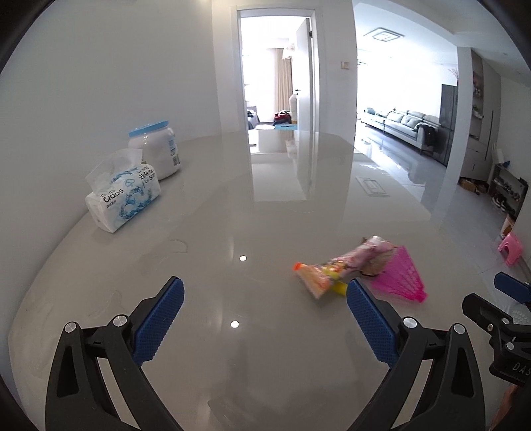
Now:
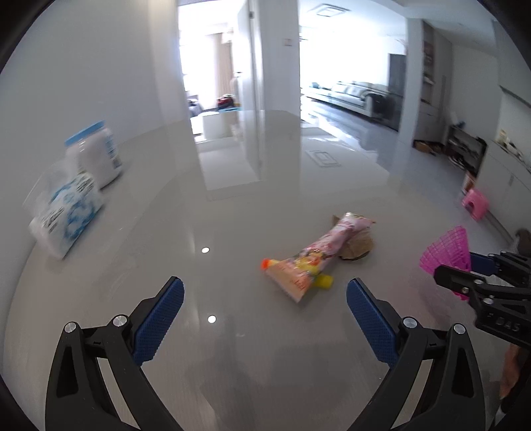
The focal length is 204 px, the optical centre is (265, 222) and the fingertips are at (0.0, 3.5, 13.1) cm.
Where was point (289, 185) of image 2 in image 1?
[334, 206]
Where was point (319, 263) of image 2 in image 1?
[340, 271]
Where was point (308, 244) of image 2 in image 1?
[336, 256]
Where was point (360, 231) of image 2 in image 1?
[382, 253]
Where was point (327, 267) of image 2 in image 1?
[347, 276]
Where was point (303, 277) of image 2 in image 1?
[325, 280]
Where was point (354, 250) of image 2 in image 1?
[375, 268]
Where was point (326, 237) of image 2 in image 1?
[351, 252]
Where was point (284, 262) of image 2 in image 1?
[312, 266]
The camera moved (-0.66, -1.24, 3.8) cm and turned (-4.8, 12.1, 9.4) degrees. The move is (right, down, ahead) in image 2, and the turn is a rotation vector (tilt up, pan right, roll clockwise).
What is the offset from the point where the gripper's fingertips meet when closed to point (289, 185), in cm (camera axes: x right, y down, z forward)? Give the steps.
Same point in image 1: (334, 206)
Lens distortion: small
Corrected for the turn = (334, 206) rotated by (4.8, -12.1, -9.4) degrees = (285, 183)
Parallax in x = 285 - 289 = -4 px, too small to triangulate
Depth by eye ≈ 33.0 cm
Right of the camera = (x - centre x) × depth / focal length = (289 - 265) × 33.0 / 204 = 3.9 cm
Down from the camera = (y - centre y) × depth / focal length = (185 - 222) × 33.0 / 204 = -6.0 cm
From the fingertips = (right, down, depth) - fingertips = (3.9, -6.0, 33.0) - (0.0, 3.5, 13.1) = (3.9, -9.5, 19.9) cm
Is that point where the fingertips would close? no
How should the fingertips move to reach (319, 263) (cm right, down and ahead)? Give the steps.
Same point in image 1: (340, 271)
Lens distortion: too large to triangulate
Depth by eye ≈ 17.2 cm
Right of the camera ≈ 4.7 cm
Down from the camera ≈ 3.6 cm
From the fingertips = (right, down, depth) - fingertips = (4.7, 3.6, 17.2) - (0.0, 3.5, 13.1) = (4.7, 0.1, 4.1) cm
Is that point where the fingertips would close? no
